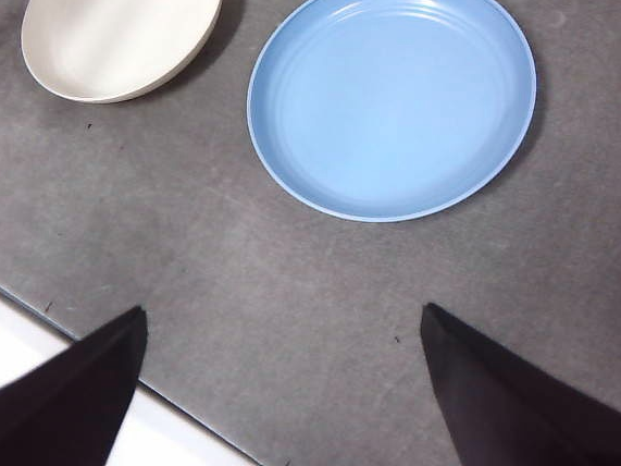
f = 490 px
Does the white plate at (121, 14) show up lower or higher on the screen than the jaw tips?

The white plate at (121, 14) is higher in the picture.

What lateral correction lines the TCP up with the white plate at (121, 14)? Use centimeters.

That's 15.3 cm left.

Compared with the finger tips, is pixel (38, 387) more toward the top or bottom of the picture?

Pixel (38, 387) is nearer the bottom of the picture than the finger tips.

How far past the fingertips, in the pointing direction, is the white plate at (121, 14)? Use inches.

About 15.4 in, forward only.

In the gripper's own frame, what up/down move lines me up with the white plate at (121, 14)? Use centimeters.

Move the gripper 7.0 cm up.

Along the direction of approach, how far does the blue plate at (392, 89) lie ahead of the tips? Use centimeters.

27.1 cm more.

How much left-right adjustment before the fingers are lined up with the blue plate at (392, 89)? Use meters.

Maybe 0.081 m right.

